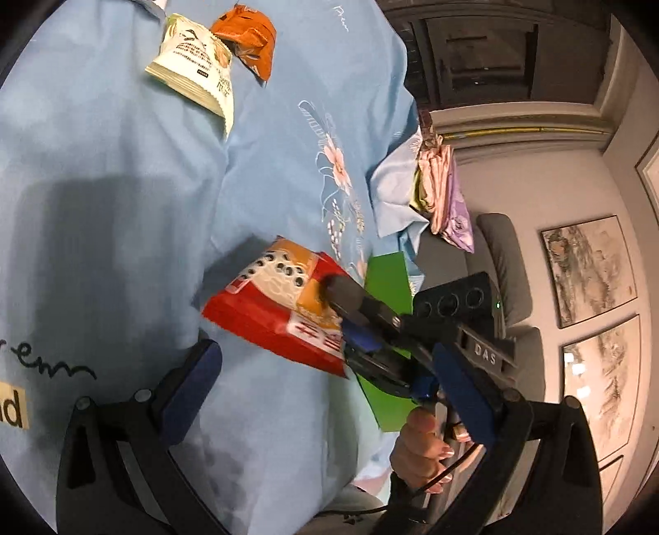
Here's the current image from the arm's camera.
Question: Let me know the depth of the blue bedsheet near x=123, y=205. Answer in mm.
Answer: It's roughly 79mm from the lens.

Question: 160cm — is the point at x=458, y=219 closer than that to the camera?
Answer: yes

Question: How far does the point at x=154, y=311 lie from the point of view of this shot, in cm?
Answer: Estimated at 8.9cm.

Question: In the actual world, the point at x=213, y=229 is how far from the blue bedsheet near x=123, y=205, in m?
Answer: I'd say 0.058m.

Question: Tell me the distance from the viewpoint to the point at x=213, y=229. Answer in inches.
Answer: Roughly 5.2in.

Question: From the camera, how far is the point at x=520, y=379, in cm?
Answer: About 84.2cm.

